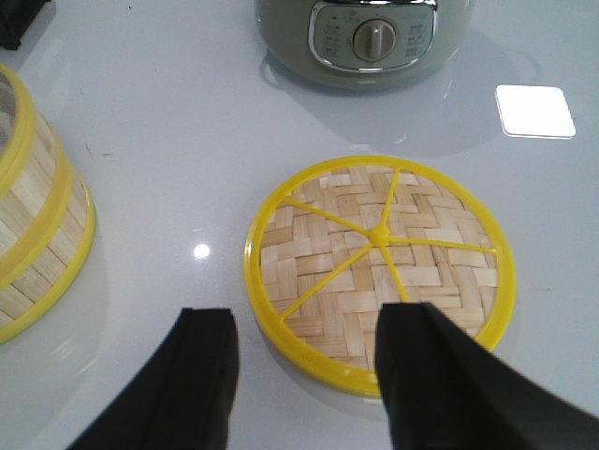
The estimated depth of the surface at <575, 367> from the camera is 35.3 centimetres.
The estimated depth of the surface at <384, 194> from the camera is 41.1 centimetres.
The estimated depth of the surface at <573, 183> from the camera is 45.7 centimetres.
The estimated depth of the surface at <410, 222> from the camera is 38.9 centimetres.
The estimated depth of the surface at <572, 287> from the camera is 39.2 centimetres.
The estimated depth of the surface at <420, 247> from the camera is 37.3 centimetres.
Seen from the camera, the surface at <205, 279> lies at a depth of 39.9 centimetres.
